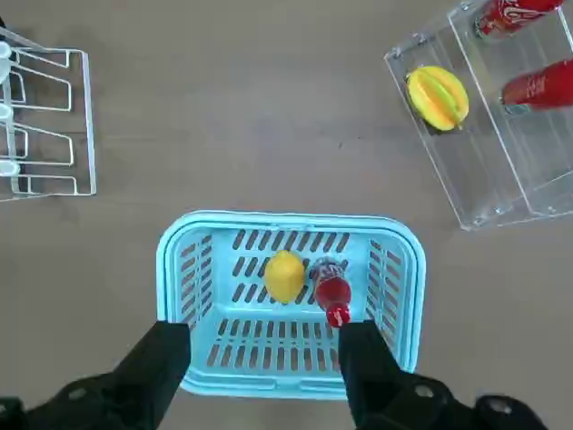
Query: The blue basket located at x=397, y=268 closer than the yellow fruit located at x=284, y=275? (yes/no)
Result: Yes
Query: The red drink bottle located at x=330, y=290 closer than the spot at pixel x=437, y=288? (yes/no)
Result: Yes
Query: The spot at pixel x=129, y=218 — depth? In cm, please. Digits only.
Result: 59.3
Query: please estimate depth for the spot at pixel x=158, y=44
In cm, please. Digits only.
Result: 55.2
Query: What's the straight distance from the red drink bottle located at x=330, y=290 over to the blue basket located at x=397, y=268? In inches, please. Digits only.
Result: 3.6
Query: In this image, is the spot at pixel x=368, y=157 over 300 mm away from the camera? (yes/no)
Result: Yes
